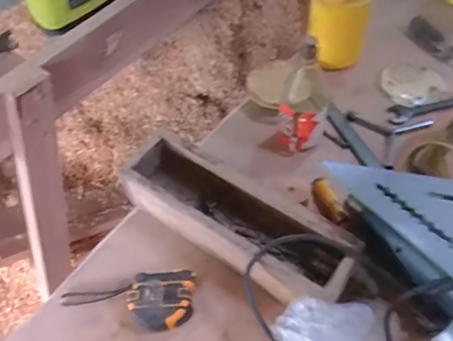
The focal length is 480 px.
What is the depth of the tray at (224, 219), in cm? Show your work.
Edge pixels: (129, 162), (346, 285)
Real span: about 32.4 cm
Span in pixels = sqrt((346 - 129)^2 + (285 - 162)^2) = 249 px
Distance from the camera = focal length * real span / span in pixels = 480 * 32.4 / 249 = 62.5 cm
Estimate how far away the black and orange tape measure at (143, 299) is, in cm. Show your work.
Edge pixels: (61, 304), (192, 296)
Real span: about 15.9 cm
Span in pixels = sqrt((192 - 61)^2 + (304 - 296)^2) = 131 px
Distance from the camera = focal length * real span / span in pixels = 480 * 15.9 / 131 = 58.3 cm
